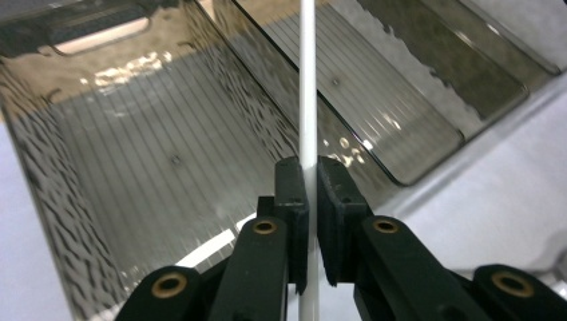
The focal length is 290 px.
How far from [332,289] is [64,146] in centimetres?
25.6

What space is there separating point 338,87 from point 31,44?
278 millimetres

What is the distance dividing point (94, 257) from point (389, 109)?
0.288 metres

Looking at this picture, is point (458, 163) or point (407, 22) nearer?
point (458, 163)

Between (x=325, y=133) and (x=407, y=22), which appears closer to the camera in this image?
(x=325, y=133)

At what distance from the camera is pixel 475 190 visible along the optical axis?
0.274 metres

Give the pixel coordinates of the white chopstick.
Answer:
(306,94)

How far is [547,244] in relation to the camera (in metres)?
0.258

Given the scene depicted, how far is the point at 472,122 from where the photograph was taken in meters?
0.294

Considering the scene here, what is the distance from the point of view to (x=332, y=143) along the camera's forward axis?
0.228m

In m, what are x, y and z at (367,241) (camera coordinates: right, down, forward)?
(0.019, 0.019, 0.067)

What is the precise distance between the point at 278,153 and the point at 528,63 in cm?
23.2

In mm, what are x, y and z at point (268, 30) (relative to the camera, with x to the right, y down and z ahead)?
(-18, -152, 336)

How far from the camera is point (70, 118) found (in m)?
0.265

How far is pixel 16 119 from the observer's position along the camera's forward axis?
190mm

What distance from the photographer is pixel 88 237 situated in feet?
0.651

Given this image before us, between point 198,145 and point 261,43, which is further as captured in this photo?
point 198,145

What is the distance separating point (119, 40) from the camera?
0.278 m
